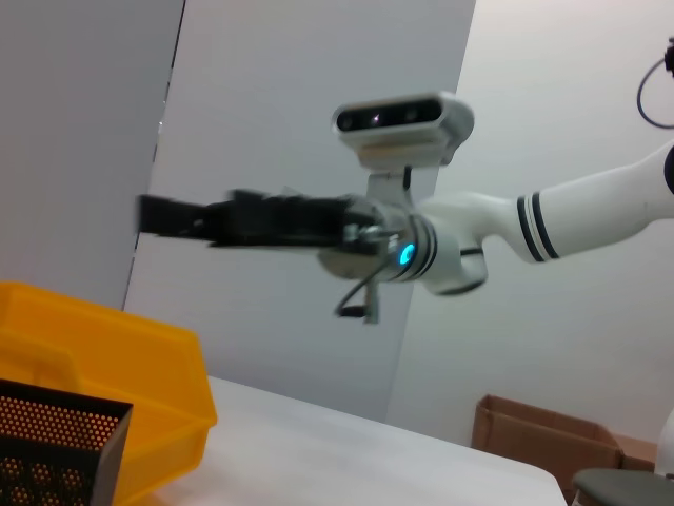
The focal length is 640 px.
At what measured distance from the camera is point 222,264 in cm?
91.7

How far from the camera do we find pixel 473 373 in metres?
2.848

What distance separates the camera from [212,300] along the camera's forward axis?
36.17 inches

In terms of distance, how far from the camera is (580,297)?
9.310ft

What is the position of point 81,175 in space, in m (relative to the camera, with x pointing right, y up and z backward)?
(-0.289, 0.094, -0.752)

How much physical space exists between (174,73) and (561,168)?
208.7 centimetres

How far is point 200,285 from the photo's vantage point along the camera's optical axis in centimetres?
91.7

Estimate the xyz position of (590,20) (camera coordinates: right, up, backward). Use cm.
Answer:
(105.0, 95.2, -261.5)

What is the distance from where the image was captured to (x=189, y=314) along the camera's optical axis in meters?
0.919

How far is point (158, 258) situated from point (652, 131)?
236.9 centimetres

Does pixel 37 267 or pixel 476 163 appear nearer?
pixel 37 267

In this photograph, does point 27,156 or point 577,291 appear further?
point 577,291

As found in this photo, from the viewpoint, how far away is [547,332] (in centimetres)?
284.6

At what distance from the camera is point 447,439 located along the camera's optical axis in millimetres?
2827

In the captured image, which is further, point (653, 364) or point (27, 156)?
point (653, 364)

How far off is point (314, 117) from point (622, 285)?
7.685ft

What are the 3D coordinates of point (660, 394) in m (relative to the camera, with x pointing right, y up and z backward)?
(1.456, -0.610, -2.852)

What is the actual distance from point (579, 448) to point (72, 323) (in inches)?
90.81

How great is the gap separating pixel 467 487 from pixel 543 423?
229.7 cm

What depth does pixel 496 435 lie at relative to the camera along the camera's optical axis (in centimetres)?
248.9

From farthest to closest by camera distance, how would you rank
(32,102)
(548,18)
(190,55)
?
(548,18)
(190,55)
(32,102)

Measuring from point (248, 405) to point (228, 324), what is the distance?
189 mm

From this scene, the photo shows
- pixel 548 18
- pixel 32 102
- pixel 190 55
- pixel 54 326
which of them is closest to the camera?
pixel 54 326
